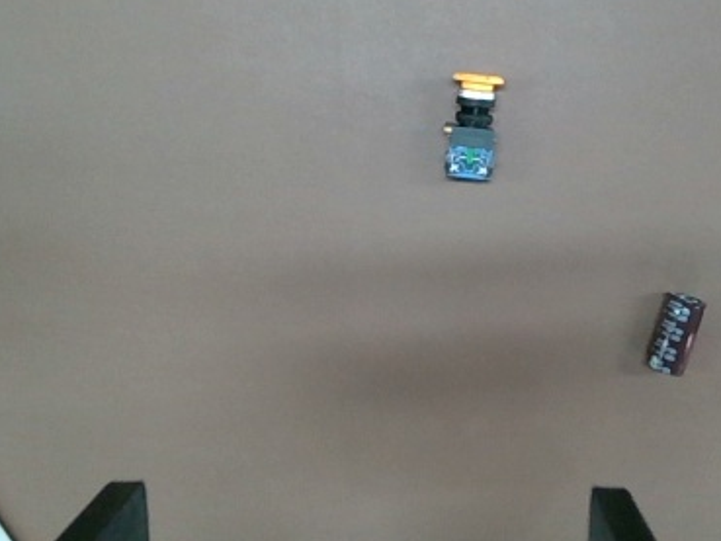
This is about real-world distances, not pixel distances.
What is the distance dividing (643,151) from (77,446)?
0.532 metres

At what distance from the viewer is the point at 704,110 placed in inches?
22.07

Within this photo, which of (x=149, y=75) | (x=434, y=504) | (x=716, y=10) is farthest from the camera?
(x=434, y=504)

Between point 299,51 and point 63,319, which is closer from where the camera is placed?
point 299,51

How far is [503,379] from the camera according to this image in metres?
0.622

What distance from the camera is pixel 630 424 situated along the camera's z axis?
61.8 cm

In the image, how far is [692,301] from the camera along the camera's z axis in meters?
0.570

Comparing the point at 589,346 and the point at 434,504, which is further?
the point at 434,504

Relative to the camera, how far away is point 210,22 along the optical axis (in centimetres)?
58.9

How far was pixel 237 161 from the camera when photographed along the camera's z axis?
0.609 m

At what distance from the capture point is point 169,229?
0.626 m

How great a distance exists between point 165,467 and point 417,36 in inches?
16.46

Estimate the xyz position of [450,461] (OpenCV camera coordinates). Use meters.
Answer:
(0.077, 0.161, 0.642)

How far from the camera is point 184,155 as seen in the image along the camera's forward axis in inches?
24.12

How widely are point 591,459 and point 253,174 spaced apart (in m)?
0.365

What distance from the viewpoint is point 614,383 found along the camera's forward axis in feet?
2.010

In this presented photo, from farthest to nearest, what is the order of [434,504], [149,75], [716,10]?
[434,504] → [149,75] → [716,10]

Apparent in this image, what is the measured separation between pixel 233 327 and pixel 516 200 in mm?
254

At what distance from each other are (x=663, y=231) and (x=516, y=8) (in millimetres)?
210

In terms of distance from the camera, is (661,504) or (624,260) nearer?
(624,260)

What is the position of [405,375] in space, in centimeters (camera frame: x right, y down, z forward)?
(3.8, 8.7, 63.0)

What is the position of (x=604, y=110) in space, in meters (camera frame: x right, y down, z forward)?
(0.190, -0.125, 0.569)

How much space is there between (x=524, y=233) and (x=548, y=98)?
108 millimetres
